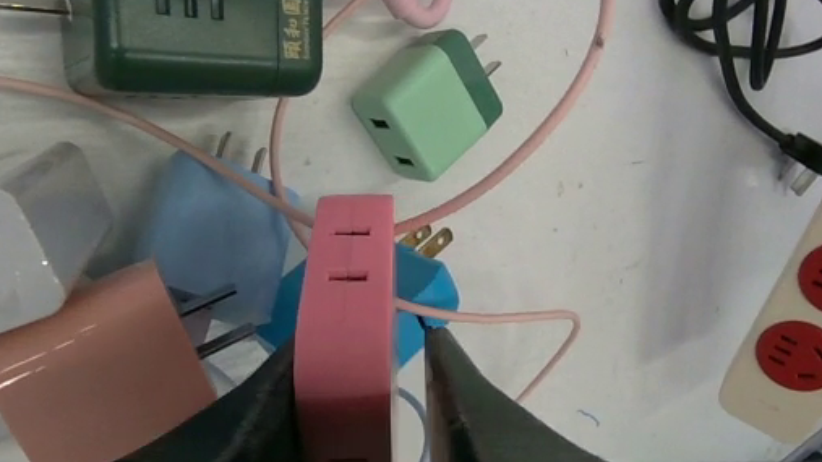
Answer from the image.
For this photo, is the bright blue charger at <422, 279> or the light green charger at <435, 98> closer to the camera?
Closer: the bright blue charger
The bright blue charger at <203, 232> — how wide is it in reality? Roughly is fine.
My estimate is 42mm.
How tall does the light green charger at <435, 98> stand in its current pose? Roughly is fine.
It stands 26mm high.
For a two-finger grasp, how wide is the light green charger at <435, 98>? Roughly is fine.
51mm, roughly.
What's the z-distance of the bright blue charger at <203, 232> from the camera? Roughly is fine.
Around 173mm.
